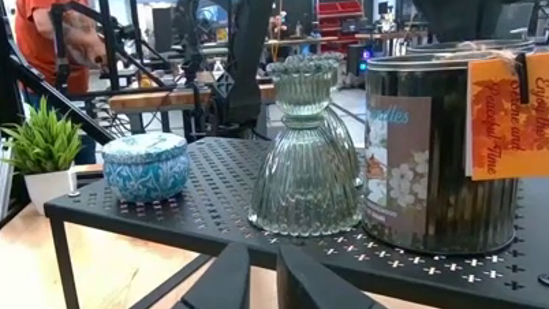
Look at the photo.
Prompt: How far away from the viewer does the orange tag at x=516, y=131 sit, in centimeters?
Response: About 18.2 cm

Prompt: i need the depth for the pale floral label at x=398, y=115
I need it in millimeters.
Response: About 201 mm

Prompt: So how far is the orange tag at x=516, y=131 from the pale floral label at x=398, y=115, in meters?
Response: About 0.047 m

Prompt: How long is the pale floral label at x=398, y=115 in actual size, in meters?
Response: About 0.068 m

